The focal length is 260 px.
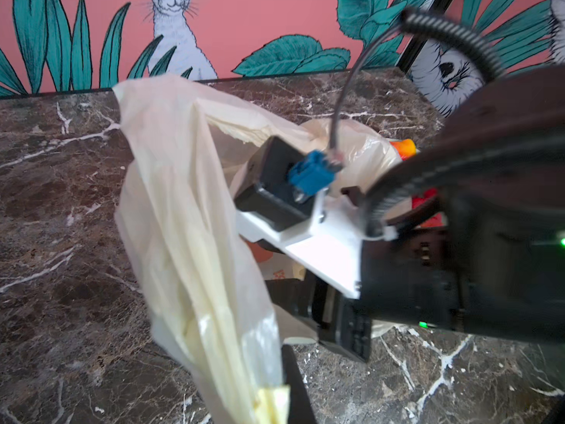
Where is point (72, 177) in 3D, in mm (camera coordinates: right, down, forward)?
(-299, -46, 363)

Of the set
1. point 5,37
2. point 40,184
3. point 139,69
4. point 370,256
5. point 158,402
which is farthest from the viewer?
point 139,69

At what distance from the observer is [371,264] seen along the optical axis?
13.3 cm

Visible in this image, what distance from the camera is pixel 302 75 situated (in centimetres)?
62.3

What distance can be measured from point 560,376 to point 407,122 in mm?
498

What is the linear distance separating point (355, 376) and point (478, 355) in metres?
0.195

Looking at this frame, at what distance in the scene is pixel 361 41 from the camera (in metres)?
0.687

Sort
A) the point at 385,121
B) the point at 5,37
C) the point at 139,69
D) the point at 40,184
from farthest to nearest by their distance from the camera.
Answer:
the point at 385,121 > the point at 139,69 > the point at 5,37 > the point at 40,184

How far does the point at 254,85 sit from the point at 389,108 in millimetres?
327

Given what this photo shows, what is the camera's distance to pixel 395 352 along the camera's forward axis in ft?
1.136

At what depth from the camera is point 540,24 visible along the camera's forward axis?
554 millimetres

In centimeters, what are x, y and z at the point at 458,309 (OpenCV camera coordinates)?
(7.8, 4.0, 11.6)

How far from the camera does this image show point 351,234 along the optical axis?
0.454 ft

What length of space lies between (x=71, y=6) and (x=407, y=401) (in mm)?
705

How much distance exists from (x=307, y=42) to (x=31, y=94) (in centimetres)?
54.9

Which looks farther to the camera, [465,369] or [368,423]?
[465,369]

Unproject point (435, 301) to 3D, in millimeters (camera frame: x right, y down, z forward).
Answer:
(70, 38, 119)

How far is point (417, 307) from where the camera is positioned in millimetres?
124

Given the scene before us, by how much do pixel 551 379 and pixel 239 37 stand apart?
75.9 cm

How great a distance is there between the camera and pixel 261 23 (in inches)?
21.19

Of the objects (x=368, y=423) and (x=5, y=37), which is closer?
(x=368, y=423)

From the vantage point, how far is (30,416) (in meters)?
0.238

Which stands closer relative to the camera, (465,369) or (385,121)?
(465,369)
